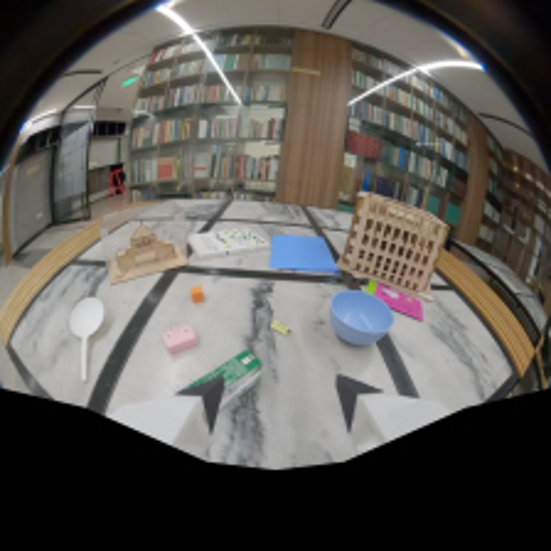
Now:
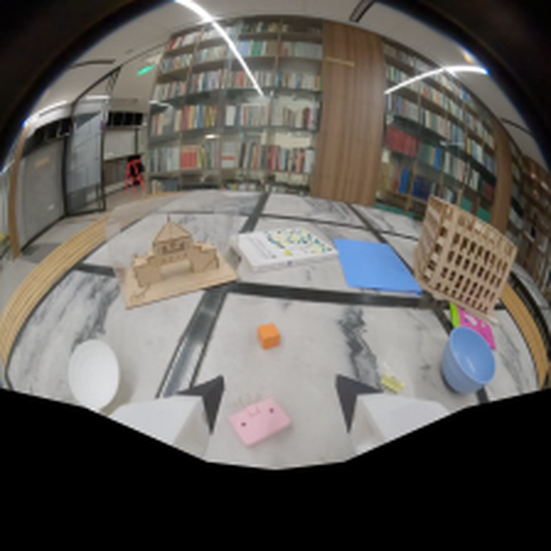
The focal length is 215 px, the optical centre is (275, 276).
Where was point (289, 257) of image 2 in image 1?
[227, 248]
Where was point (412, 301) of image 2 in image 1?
[326, 278]
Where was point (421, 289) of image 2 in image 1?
[339, 269]
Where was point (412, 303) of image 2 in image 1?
[326, 279]
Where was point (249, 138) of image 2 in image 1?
[220, 149]
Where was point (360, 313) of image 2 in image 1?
[271, 284]
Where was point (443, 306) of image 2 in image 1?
[360, 282]
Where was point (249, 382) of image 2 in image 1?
[180, 320]
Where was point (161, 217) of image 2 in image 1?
[137, 223]
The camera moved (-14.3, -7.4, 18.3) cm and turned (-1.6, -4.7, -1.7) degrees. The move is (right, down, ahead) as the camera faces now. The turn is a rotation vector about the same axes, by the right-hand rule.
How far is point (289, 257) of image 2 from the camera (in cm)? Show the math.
Match in image 1: (227, 248)
Lens distortion: small
With the camera's turn undone = (227, 248) rotated by (1.6, 4.7, 1.7) degrees = (246, 241)
Parallax in x = 246 - 289 = -43 px
Pixels from centre = 246 - 275 = -29 px
Depth = (focal length * move right - pixels from centre * move ahead) / parallax = (215 * (-14.3) - (-29) * 18.3) / (-43) = (-3074.5 - (-530.7)) / (-43) = -2543.8 / (-43) = 59.2 cm
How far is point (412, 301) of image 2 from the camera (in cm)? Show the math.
Match in image 1: (326, 278)
Lens distortion: too large to triangulate
Depth ≈ 48.9 cm
